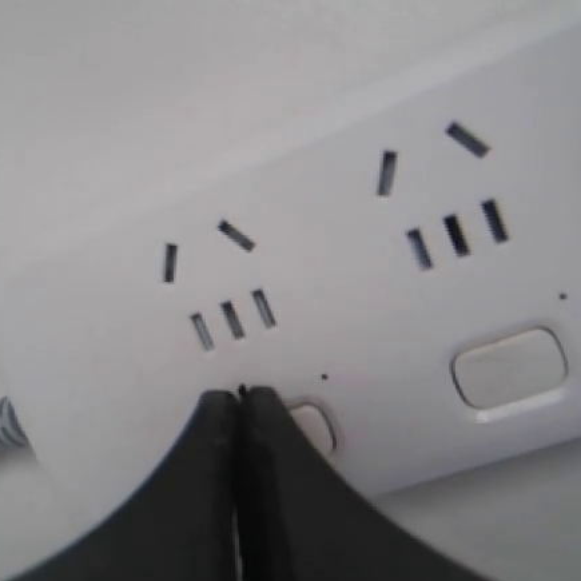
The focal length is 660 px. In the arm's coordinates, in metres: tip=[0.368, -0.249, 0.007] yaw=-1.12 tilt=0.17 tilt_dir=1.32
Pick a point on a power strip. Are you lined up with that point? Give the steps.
Power strip: pixel (373, 287)
Spot straight below the gripper: (264, 385)
Offset right in the image ≈ 0.022 m
Offset up in the image ≈ 0.032 m
Image right, in the arm's axes = (cos(yaw), sin(yaw)) = (cos(-1.12), sin(-1.12)) = (0.436, -0.900)
Image up, in the arm's axes = (-sin(yaw), cos(yaw)) = (0.900, 0.436)
Move = offset right * image right + offset up * image up = 0.022 * (0.436, -0.900) + 0.032 * (0.900, 0.436) = (0.038, -0.006) m
Goal = tip + move = (0.368, -0.249) + (0.038, -0.006) = (0.406, -0.255) m
Length of the move = sqrt(0.038^2 + (-0.006)^2) = 0.038 m
Lined up (within 0.02 m)? 0.038 >= 0.02, so no
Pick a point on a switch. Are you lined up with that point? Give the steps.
Switch: pixel (317, 425)
Spot straight below the gripper: (264, 385)
Offset right in the image ≈ 0.012 m
Offset up in the image ≈ 0.007 m (measured parallel to the ground, though from here the point appears below the landing spot)
Image right, in the arm's axes = (cos(yaw), sin(yaw)) = (cos(-1.12), sin(-1.12)) = (0.436, -0.900)
Image up, in the arm's axes = (-sin(yaw), cos(yaw)) = (0.900, 0.436)
Move = offset right * image right + offset up * image up = 0.012 * (0.436, -0.900) + 0.007 * (0.900, 0.436) = (0.012, -0.008) m
Goal = tip + move = (0.368, -0.249) + (0.012, -0.008) = (0.380, -0.257) m
Length of the move = sqrt(0.012^2 + (-0.008)^2) = 0.014 m
Lined up (within 0.02 m)? 0.014 < 0.02, so yes
